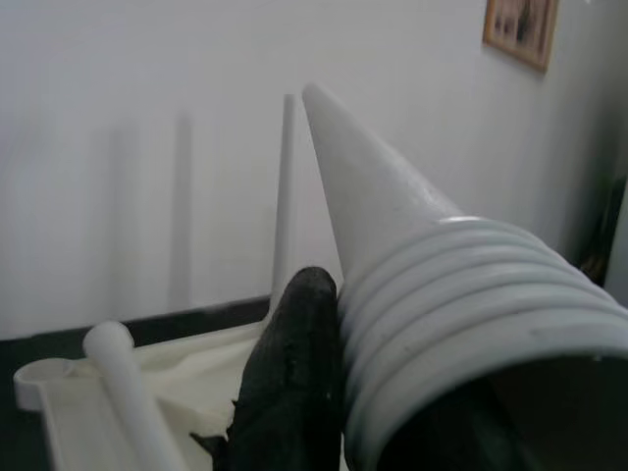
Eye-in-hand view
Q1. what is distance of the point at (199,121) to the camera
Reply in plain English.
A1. Approximately 62.9 cm.

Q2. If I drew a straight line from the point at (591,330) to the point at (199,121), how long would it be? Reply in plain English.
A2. That's roughly 64.2 cm.

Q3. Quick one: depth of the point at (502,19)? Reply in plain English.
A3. Looks like 97.6 cm.

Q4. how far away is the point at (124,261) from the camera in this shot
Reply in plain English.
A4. The point at (124,261) sits about 60.8 cm away.

